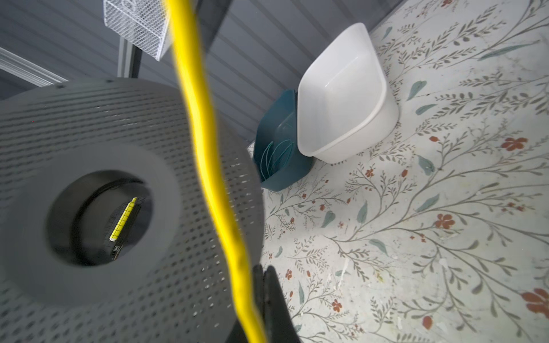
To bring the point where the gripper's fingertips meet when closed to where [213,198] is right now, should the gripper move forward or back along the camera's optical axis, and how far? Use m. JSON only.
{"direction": "back", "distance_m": 0.036}

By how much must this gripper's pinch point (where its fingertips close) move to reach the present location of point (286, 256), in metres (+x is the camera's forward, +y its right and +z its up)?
(0.276, 0.044, -0.111)

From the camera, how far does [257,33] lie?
0.482m

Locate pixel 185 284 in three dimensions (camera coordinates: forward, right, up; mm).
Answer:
(106, -44, -61)

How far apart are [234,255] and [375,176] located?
0.926 ft

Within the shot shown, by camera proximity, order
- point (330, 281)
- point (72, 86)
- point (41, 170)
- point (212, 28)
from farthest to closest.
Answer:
point (212, 28)
point (330, 281)
point (72, 86)
point (41, 170)

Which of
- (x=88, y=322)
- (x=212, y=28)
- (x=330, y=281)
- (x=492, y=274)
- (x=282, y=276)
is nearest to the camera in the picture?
(x=88, y=322)

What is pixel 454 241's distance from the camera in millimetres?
191

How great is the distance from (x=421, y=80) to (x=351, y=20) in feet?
0.834

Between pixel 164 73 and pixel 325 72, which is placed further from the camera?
pixel 164 73

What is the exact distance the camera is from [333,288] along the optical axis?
0.273 meters

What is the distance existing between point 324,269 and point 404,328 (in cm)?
11.2

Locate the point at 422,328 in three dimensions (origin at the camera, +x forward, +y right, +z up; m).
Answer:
(0.186, 0.153, -0.146)

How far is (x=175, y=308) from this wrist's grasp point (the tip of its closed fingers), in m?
0.050

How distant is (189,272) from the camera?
10.9cm

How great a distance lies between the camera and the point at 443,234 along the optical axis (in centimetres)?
19.9

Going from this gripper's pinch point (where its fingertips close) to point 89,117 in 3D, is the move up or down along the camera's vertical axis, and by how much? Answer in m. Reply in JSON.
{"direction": "up", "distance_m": 0.083}

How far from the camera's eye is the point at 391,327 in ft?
0.673

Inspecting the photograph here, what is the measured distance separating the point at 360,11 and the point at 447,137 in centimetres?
35.1

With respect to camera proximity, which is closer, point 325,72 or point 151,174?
point 151,174

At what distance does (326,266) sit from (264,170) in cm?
27.3

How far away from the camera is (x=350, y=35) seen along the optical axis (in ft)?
1.241

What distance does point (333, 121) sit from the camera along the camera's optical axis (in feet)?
1.320

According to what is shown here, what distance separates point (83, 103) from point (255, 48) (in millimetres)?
464

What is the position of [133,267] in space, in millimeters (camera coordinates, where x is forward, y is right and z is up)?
(104, -71, -51)

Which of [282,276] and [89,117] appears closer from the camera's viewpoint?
[89,117]

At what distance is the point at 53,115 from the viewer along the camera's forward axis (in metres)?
0.129
